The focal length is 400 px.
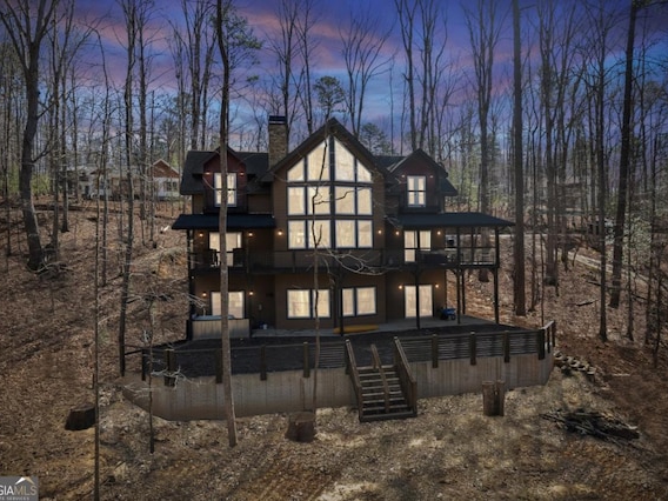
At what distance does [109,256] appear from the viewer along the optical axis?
23818 millimetres

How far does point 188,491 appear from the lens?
9.64 metres

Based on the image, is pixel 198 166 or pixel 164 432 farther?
pixel 198 166

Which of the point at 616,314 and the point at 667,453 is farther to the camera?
the point at 616,314

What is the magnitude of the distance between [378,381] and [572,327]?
12.7 m

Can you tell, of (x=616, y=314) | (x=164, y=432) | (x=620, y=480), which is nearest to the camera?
(x=620, y=480)

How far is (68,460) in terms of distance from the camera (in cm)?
1039

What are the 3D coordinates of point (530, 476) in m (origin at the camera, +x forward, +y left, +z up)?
(9.97, -4.92, -5.65)

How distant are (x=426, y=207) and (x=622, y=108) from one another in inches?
464

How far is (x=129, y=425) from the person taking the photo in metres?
12.0

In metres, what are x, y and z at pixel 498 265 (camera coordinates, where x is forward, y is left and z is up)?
(18.80, -7.72, -0.69)

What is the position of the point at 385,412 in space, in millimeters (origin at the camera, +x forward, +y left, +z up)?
(12715, -1624, -5113)

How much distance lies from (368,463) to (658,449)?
321 inches

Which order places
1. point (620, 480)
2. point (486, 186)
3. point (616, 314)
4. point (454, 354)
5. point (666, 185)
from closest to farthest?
point (620, 480) < point (454, 354) < point (666, 185) < point (616, 314) < point (486, 186)

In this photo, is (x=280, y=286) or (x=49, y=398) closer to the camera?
(x=49, y=398)

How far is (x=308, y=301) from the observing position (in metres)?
19.7

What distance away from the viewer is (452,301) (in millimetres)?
24436

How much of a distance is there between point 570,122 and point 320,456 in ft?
85.9

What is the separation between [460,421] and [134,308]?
52.2 feet

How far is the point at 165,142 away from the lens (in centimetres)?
4705

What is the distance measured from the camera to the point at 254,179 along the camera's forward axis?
21.0m

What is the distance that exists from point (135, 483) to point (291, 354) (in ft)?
20.8

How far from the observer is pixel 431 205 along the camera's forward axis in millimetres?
21690
